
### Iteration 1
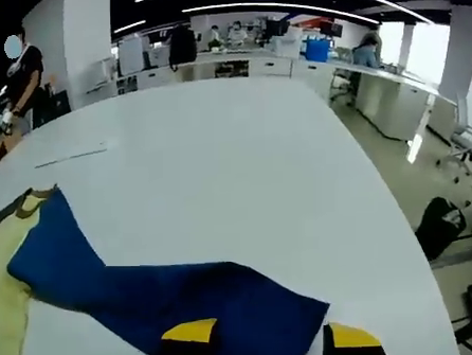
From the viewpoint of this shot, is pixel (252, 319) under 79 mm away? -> no
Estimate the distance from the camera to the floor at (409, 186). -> 1477 mm
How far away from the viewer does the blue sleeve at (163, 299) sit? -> 136 mm

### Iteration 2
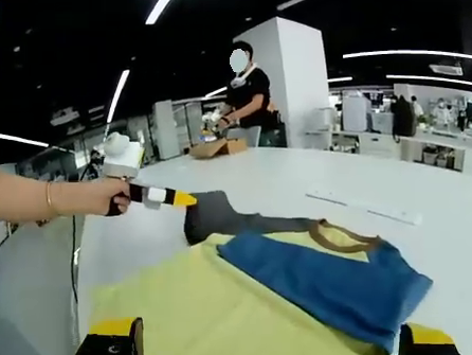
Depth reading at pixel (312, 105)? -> 2925 mm
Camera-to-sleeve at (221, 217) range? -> 447 mm
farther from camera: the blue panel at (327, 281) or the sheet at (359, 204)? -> the sheet
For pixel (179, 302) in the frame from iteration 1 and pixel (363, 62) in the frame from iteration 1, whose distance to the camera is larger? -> pixel (363, 62) in the frame from iteration 1
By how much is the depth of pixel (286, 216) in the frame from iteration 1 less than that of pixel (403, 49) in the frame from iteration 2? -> 2874 mm
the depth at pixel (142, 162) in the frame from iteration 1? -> 343 mm
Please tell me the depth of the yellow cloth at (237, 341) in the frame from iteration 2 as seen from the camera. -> 185 mm
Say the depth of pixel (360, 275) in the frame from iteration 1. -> 154 mm
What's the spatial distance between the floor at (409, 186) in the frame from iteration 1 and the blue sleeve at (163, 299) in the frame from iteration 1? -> 2005 mm
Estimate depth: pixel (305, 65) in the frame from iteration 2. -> 2761 mm
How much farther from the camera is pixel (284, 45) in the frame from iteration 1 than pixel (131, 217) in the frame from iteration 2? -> 1248 mm
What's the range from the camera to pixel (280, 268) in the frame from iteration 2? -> 286 mm
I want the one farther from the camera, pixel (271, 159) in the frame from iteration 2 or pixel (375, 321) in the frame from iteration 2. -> pixel (271, 159) in the frame from iteration 2
